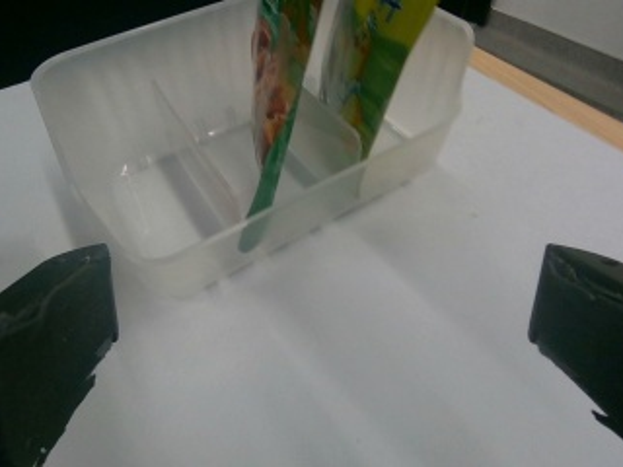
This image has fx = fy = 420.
depth at the tub at (166, 125) (m): 0.301
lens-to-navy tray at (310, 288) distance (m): no navy tray visible
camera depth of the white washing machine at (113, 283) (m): white washing machine not found
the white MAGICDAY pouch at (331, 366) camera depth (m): white MAGICDAY pouch not visible
depth at the spot at pixel (505, 242) (m): 0.267
